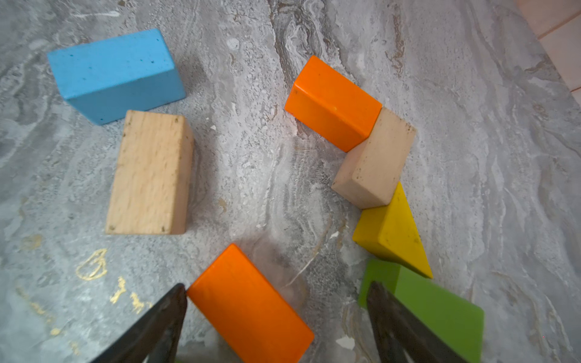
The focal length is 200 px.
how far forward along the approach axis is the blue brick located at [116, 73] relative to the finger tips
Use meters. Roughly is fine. 0.06 m
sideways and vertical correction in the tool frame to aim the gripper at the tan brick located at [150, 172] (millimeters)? left 65 mm and up 45 mm
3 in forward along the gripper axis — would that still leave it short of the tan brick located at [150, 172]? nope
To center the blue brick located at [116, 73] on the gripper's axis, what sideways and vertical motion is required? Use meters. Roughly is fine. left 0.09 m and up 0.09 m
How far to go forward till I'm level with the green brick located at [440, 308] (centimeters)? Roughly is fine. 1 cm
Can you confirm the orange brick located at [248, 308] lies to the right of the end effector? nope
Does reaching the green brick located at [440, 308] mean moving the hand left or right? right
